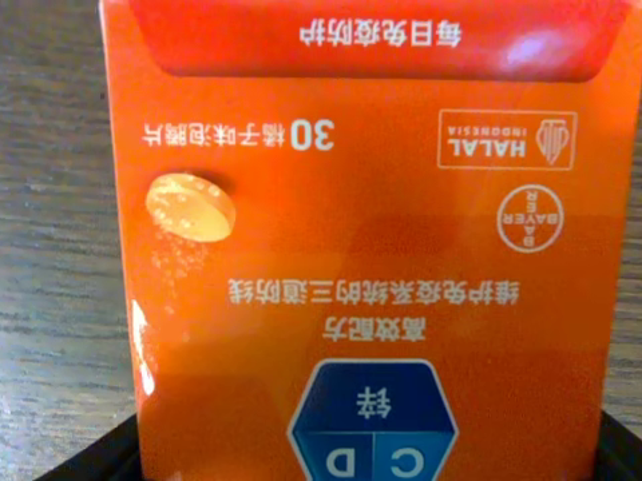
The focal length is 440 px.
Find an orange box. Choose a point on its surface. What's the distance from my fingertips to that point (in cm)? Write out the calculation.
Where the fingertips would meet: pixel (348, 398), depth ≈ 9.5 cm
Orange box: pixel (372, 147), depth ≈ 5.8 cm
Forward = object depth − fingertip depth = 5.8 − 9.5 = -3.7 cm
Right of the fingertips ≈ 0.3 cm
Down from the fingertips ≈ -4.7 cm
Total distance = √(forward² + right² + down²) = √((-3.7)² + 0.3² + (-4.7)²) = 6.0 cm
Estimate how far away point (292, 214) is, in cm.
5.9
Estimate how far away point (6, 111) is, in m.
0.09
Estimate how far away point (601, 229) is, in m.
0.06
